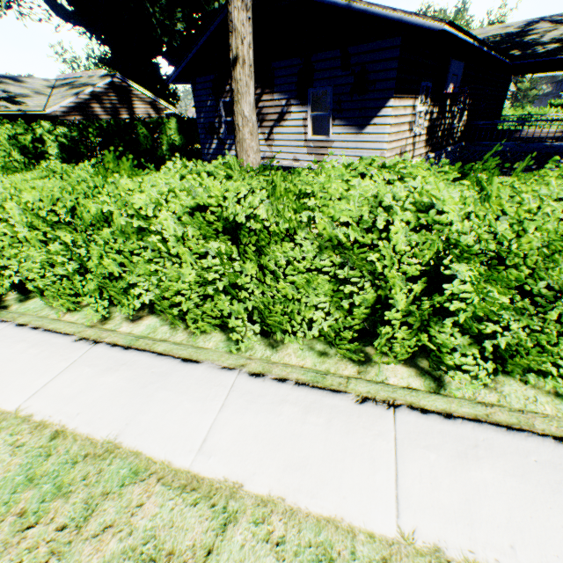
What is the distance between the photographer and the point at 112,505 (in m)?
2.30

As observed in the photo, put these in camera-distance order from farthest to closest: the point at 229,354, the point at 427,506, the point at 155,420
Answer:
1. the point at 229,354
2. the point at 155,420
3. the point at 427,506

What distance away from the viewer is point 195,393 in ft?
10.6

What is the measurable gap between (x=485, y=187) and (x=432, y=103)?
1095 cm

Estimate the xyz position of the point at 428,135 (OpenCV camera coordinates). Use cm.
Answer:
(595, -588, 1138)

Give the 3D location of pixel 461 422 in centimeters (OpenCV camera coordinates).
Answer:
(178, 140, 279)

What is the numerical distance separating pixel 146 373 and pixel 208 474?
157cm

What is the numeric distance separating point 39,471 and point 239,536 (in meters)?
1.95

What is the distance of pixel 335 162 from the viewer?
352cm

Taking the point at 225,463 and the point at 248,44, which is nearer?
the point at 225,463

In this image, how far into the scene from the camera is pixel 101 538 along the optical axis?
2121mm

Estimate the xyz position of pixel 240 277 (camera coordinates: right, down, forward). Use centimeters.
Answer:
(-46, -4, 314)

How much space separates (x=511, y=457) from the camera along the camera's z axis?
2488 millimetres

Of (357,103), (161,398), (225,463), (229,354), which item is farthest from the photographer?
(357,103)

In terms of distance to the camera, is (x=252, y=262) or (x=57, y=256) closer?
(x=252, y=262)

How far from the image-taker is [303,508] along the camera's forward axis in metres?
2.24

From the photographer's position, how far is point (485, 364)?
9.51 ft

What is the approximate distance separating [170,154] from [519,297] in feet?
65.1

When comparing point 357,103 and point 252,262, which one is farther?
point 357,103

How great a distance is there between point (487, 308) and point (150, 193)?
3.64m

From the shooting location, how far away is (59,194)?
377 centimetres

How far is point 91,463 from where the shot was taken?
2600 millimetres

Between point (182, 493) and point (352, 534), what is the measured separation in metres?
1.38
